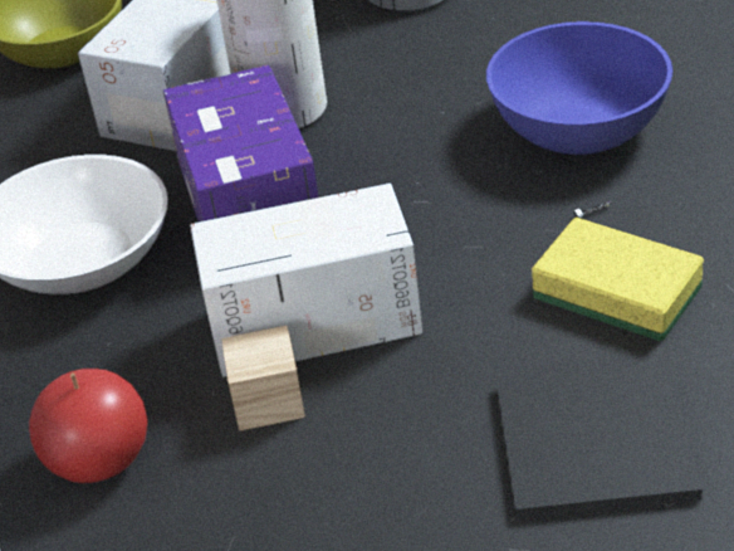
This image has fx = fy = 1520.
Checking the cube at column 263, row 378 against the bowl at column 50, row 16, the one with less depth is the cube.
The camera is separated from the can at column 273, row 24 by 1.050 m.
Seen from the camera, the point at column 563, row 64 lies at a depth of 1.104 m.
Of the point at column 135, row 414 and the point at column 186, row 53, the lower depth value goes to the point at column 135, row 414.
A string stretched from the cube at column 263, row 378 to the bowl at column 50, row 16 would measure 0.514 m.
